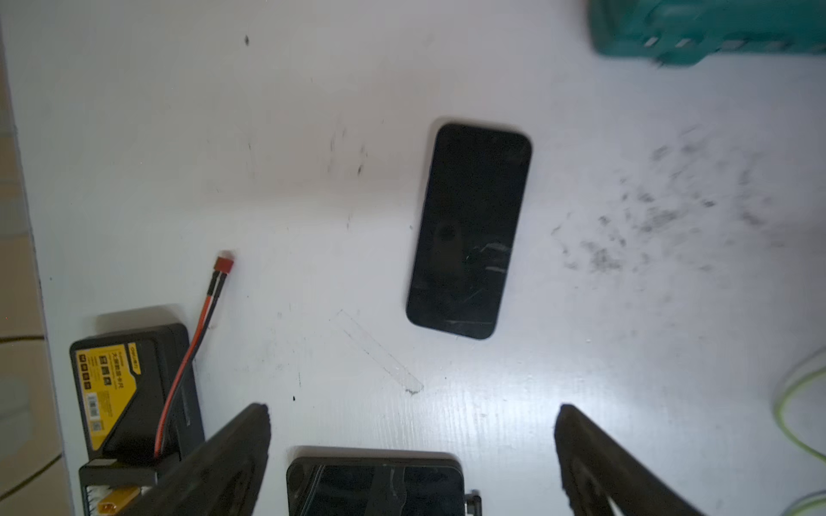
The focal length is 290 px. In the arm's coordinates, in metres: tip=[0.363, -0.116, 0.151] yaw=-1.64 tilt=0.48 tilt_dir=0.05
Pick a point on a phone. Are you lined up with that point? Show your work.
Phone: at (480, 164)
Going straight down, the gripper lands at: (422, 327)
Gap right in the picture ≈ 0.045 m
Gap up in the picture ≈ 0.117 m
Picture right, in the arm's axes = (cos(yaw), sin(yaw)) = (cos(-1.64), sin(-1.64)) = (-0.069, -0.998)
Picture up, in the arm's axes = (-sin(yaw), cos(yaw)) = (0.998, -0.069)
Move = gap right × picture right + gap up × picture up = 0.045 × (-0.069, -0.998) + 0.117 × (0.998, -0.069) = (0.114, -0.053) m
Target = tip + move = (0.363, -0.116) + (0.114, -0.053) = (0.477, -0.169) m
Distance to move = √(0.114² + (-0.053)²) = 0.126 m
Lined up (within 0.02 m)? 0.126 ≥ 0.02, so no
